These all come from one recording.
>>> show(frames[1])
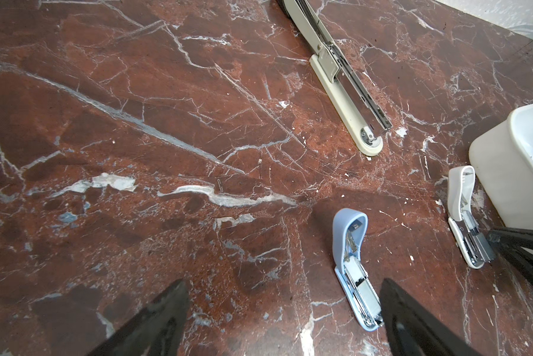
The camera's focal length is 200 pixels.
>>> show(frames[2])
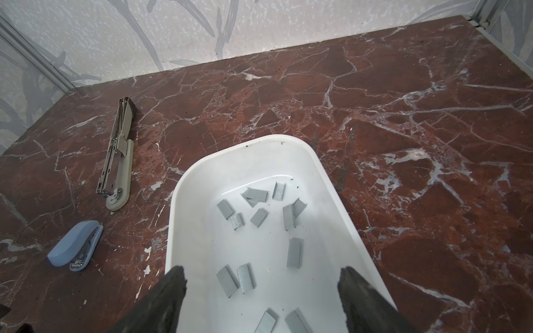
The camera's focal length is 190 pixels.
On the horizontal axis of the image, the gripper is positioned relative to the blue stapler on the right.
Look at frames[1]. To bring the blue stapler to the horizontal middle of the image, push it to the left.
